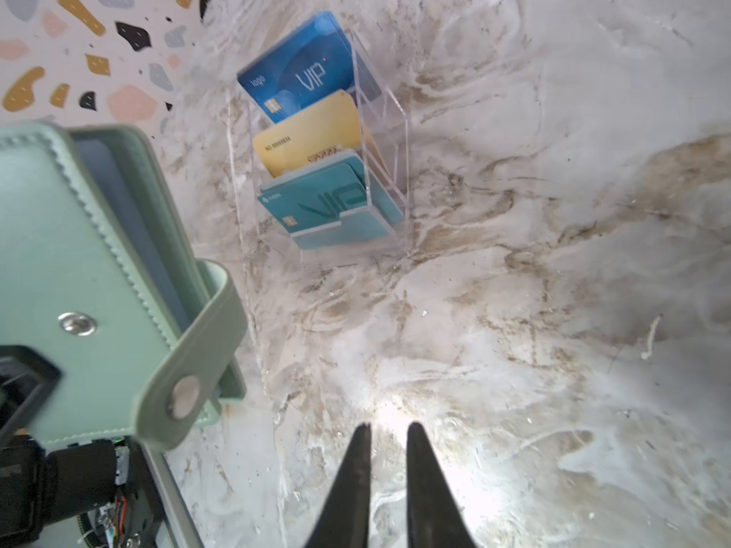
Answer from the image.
Splitting the photo down the middle, which half would be safe to throw away if the part of the card holder near column 28, row 268 is needed, right or left? Return JSON.
Answer: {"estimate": "right"}
Is the card holder near column 28, row 268 neither left of the centre nor in the exact middle of the photo? Return JSON.
Answer: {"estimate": "no"}
